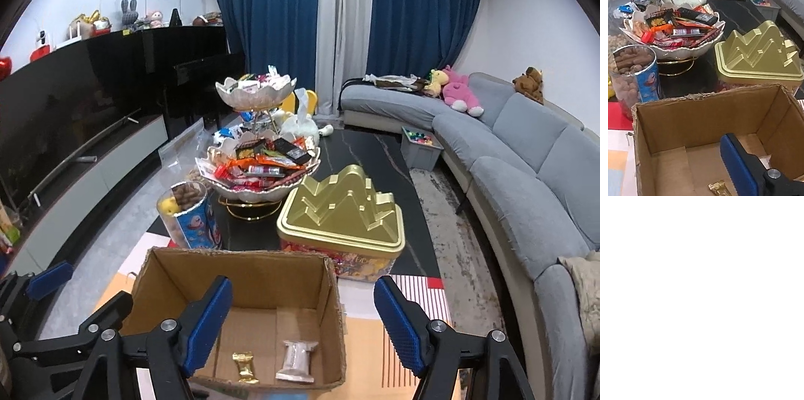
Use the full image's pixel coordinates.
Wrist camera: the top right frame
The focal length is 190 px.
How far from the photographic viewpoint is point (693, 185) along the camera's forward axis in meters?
0.304

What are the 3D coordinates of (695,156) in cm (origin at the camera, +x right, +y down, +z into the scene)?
(-1.7, 11.0, 34.8)

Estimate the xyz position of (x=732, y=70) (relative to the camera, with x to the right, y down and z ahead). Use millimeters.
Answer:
(54, -54, 373)

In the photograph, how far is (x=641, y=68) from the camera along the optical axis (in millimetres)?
366

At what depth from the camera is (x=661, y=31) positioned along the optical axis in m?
0.443

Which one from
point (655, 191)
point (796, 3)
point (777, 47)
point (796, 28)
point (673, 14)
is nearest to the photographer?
point (655, 191)

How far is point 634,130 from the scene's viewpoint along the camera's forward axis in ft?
0.691

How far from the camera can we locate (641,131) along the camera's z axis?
0.809ft

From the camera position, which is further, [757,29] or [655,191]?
[757,29]

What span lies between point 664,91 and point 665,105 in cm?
22.3

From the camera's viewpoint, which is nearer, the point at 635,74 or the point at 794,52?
the point at 635,74

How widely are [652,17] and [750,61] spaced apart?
0.330m

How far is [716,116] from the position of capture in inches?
11.80

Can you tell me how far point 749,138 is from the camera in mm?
381

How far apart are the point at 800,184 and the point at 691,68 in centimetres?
47.9

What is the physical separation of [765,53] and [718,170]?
23.9 centimetres

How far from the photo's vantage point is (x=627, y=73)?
364mm

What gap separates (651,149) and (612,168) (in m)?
0.087

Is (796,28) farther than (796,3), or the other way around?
(796,28)

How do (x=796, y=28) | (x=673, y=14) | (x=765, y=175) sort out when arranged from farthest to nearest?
1. (x=796, y=28)
2. (x=673, y=14)
3. (x=765, y=175)

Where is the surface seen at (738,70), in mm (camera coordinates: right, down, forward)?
(66, -53, 374)

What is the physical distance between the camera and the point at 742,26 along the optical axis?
741 millimetres

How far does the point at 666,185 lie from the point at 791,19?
5.018 feet
